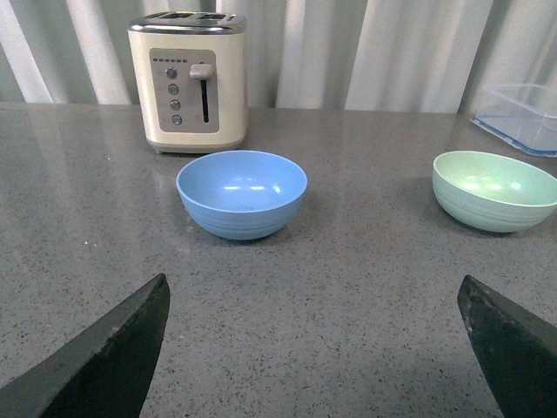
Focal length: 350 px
Point <447, 283> and point <436, 35> differ in depth, and the closer of them is point <447, 283>.
The distance between the camera and point <111, 163> comes out to 50.2 centimetres.
By my estimate, point <359, 16> is 68.5 centimetres from the camera.
Measured from the camera, the farther of point <245, 47> and point <27, 292> is point <245, 47>.
Along the camera's viewing axis, point <481, 159> is 44.7 centimetres out.
